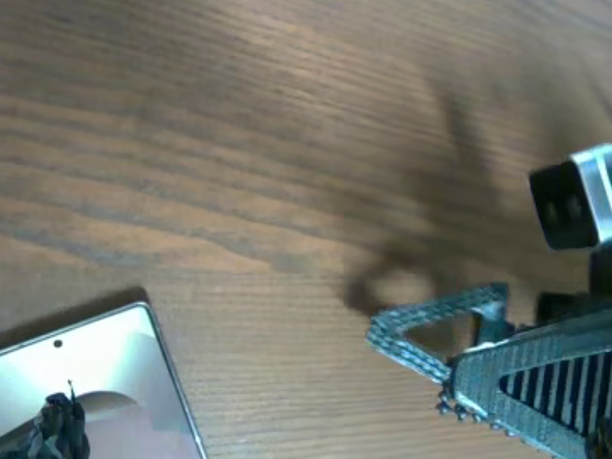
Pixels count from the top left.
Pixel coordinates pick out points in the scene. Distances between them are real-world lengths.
(1) How far is the point at (53,107) to the point at (12,294)? Reply in plain English.
Solution: The distance is about 82 millimeters.
(2) Straight-line distance, the point at (225,339) to the point at (133,405)? Reply in plain English.
Solution: I'd say 51 millimeters.
(3) how far is it the point at (498,121) to the point at (181,259)
Reply in plain English.
Solution: Estimated: 234 millimeters.
(4) Depth-wise, the point at (498,121) or the point at (12,294): which comes first? Reply in plain English.
Solution: That's the point at (12,294).
